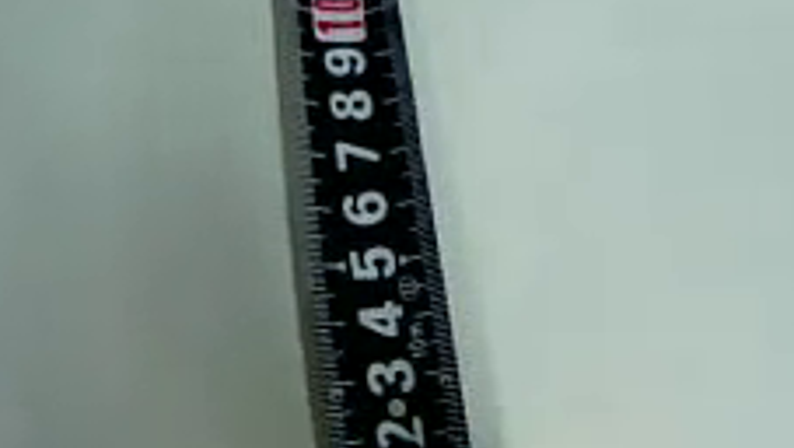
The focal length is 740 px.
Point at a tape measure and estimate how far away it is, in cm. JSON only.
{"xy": [372, 281], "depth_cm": 12.2}
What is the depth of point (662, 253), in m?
0.14
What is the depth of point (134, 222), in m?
0.15
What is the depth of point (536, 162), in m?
0.14
